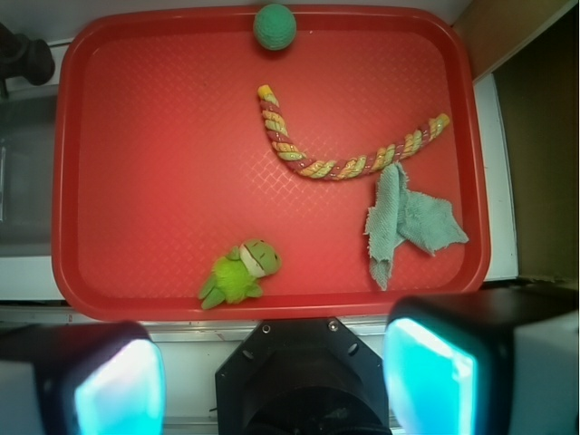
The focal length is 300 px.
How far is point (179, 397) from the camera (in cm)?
30.1
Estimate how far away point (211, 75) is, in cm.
31.4
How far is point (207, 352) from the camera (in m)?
0.302
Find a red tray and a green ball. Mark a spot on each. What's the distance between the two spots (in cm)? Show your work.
Red tray: pixel (163, 137), depth ≈ 31.0 cm
Green ball: pixel (275, 27), depth ≈ 29.3 cm
Offset in the image plane ≈ 15.9 cm
Depth offset = 31.0 - 29.3 = 1.7 cm
Straight-line distance = √(offset in the image plane² + depth offset²) = √(15.9² + 1.7²) = 16.0 cm
